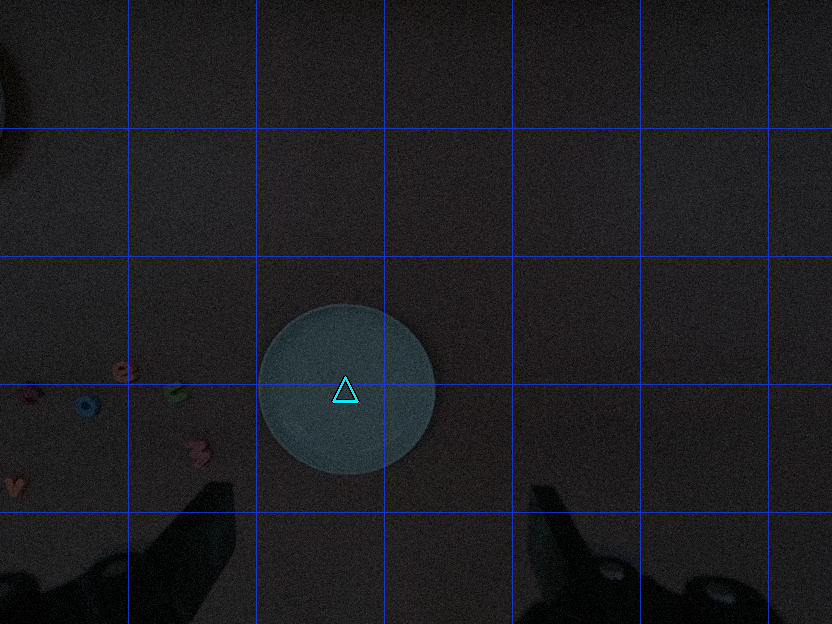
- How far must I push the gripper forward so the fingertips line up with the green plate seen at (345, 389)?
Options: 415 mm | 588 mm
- 415 mm
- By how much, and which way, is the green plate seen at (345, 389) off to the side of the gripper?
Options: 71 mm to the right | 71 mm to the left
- 71 mm to the left
